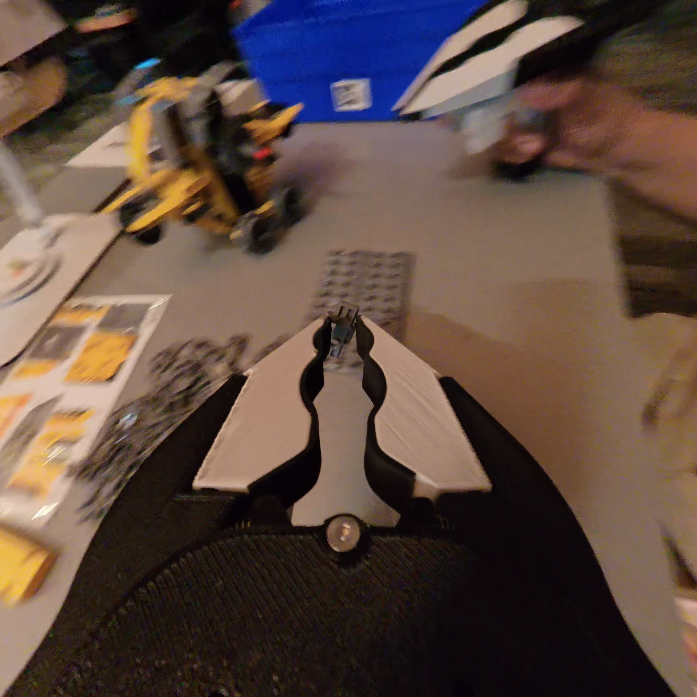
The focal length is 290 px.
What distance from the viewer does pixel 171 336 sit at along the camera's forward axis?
0.261 meters

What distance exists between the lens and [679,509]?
0.214 m

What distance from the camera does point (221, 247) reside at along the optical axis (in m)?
0.316

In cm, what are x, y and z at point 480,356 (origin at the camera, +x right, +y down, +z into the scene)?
(9.2, 0.6, 20.4)

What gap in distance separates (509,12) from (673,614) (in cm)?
34.9

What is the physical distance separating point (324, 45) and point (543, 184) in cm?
29.6

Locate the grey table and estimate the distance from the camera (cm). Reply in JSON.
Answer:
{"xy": [490, 264], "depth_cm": 24.3}

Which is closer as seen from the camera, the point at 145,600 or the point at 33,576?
the point at 145,600

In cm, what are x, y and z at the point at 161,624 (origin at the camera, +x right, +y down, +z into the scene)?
(-2.7, 3.9, 4.2)

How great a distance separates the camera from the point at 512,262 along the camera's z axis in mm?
240

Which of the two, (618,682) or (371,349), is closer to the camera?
(618,682)

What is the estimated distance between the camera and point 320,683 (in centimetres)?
3.7

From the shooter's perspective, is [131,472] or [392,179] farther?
[392,179]

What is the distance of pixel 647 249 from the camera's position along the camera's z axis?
42.94 inches

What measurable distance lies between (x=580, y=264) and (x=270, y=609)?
28.7 centimetres

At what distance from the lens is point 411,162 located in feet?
1.103

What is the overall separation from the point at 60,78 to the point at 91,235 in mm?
150

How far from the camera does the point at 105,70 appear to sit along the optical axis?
5.568 feet
